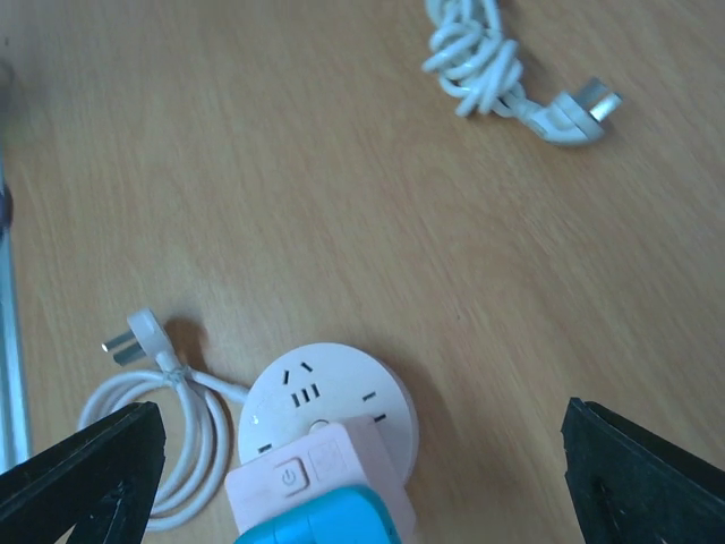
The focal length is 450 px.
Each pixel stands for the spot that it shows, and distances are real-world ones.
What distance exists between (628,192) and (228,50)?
33.2cm

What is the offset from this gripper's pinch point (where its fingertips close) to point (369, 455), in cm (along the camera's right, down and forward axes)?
(0.4, 4.8, 10.0)

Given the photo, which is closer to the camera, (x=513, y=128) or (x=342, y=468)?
(x=342, y=468)

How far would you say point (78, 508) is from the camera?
2.69 inches

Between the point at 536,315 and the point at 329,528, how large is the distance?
0.168 metres

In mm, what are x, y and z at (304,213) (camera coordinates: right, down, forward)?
(-39, -39, 318)

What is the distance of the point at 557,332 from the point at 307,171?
0.200 meters

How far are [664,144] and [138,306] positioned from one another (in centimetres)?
37.2

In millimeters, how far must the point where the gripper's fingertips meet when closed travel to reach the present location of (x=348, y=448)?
93

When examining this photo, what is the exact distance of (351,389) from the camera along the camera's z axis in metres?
0.246

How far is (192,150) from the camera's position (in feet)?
1.180

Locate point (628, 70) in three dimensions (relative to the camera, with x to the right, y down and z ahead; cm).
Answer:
(17.8, -13.1, 29.2)

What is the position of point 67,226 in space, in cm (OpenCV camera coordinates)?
(-24.3, -3.5, 36.7)

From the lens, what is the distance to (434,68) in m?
0.289

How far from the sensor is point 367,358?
0.249 meters

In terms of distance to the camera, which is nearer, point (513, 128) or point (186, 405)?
point (186, 405)

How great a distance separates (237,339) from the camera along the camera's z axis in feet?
0.991

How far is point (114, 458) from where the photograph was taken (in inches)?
3.03

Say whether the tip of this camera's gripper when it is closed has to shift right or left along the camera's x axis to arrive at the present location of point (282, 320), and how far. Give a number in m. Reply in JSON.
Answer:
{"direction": "left", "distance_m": 0.052}

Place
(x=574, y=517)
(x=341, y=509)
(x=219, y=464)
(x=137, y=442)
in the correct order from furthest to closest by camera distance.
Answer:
(x=219, y=464)
(x=574, y=517)
(x=341, y=509)
(x=137, y=442)

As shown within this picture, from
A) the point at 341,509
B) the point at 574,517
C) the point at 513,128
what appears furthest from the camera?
the point at 513,128

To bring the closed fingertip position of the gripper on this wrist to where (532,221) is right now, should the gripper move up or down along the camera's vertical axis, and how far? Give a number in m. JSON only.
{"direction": "up", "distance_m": 0.063}

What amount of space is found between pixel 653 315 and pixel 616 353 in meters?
0.030

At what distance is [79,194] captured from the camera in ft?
1.228

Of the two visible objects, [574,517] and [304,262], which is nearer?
[574,517]

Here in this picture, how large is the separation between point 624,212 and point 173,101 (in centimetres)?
35.6

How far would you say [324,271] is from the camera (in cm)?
30.2
